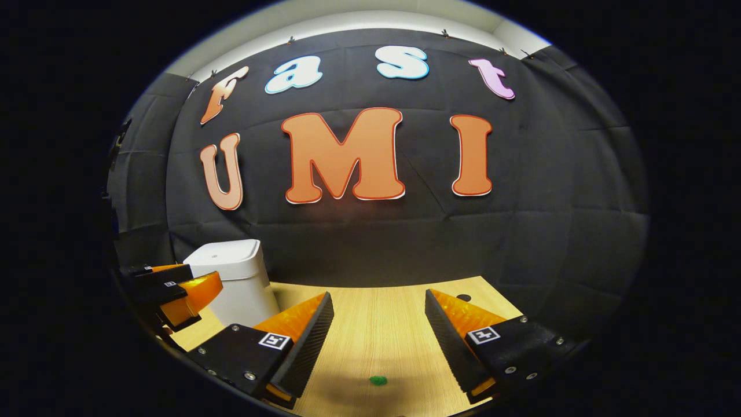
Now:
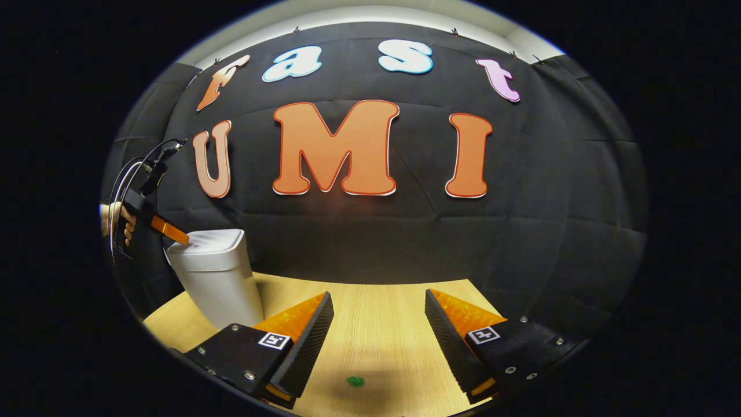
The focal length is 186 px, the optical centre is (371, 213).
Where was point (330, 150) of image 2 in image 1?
[339, 158]
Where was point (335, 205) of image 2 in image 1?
[348, 211]
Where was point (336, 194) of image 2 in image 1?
[348, 200]
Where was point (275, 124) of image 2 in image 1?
[284, 135]
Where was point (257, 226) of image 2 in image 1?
[272, 235]
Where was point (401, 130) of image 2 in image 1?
[405, 134]
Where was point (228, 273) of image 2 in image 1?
[247, 281]
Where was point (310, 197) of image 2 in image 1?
[322, 204]
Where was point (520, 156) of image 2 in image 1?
[521, 151]
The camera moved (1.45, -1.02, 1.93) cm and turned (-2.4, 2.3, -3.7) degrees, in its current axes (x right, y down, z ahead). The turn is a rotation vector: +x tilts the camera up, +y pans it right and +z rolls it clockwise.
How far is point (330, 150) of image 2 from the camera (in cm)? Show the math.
Same point in image 1: (339, 158)
Lens distortion: too large to triangulate
Depth by eye ≈ 49.0 cm
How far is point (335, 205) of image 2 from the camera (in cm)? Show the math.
Same point in image 1: (348, 211)
Lens distortion: small
With the camera's turn undone = (348, 211) rotated by (2.4, -2.3, 3.7) degrees = (341, 201)
Parallax in x = 341 - 335 = 6 px, too small to triangulate
Depth by eye ≈ 54.2 cm
